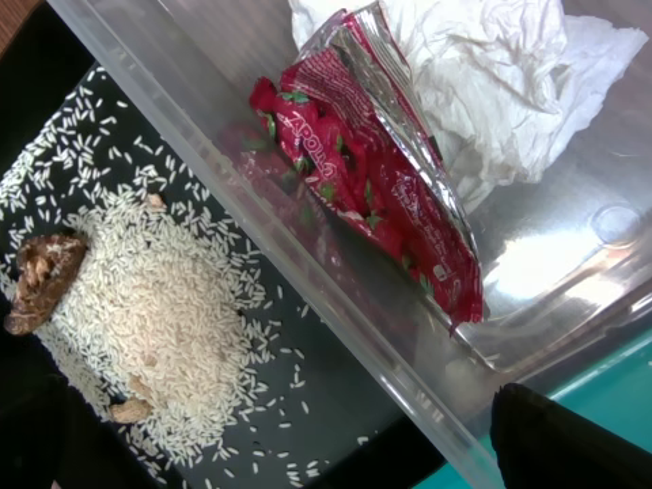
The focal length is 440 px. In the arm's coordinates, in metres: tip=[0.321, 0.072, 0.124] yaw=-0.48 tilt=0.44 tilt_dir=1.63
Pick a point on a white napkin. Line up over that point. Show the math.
White napkin: pixel (516, 63)
Where the gripper would land: (343, 295)
Error right in the image ≈ 0.066 m
Error up in the image ≈ 0.096 m
Image right, in the arm's axes = (cos(yaw), sin(yaw)) = (cos(-0.48), sin(-0.48)) = (0.887, -0.462)
Image up, in the arm's axes = (-sin(yaw), cos(yaw)) = (0.462, 0.887)
Move = error right × image right + error up × image up = 0.066 × (0.887, -0.462) + 0.096 × (0.462, 0.887) = (0.103, 0.055) m
Target = tip + move = (0.321, 0.072) + (0.103, 0.055) = (0.424, 0.127) m
Distance to move = √(0.103² + 0.055²) = 0.117 m
Lined up already (within 0.02 m)? 0.117 ≥ 0.02, so no
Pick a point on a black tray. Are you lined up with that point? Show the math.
Black tray: pixel (45, 61)
Where the gripper would land: (343, 295)
Error right in the image ≈ -0.153 m
Error up in the image ≈ 0.118 m
Image right, in the arm's axes = (cos(yaw), sin(yaw)) = (cos(-0.48), sin(-0.48)) = (0.887, -0.462)
Image up, in the arm's axes = (-sin(yaw), cos(yaw)) = (0.462, 0.887)
Move = error right × image right + error up × image up = -0.153 × (0.887, -0.462) + 0.118 × (0.462, 0.887) = (-0.081, 0.175) m
Target = tip + move = (0.321, 0.072) + (-0.081, 0.175) = (0.240, 0.247) m
Distance to move = √((-0.081)² + 0.175²) = 0.193 m
Lined up (within 0.02 m)? 0.193 ≥ 0.02, so no
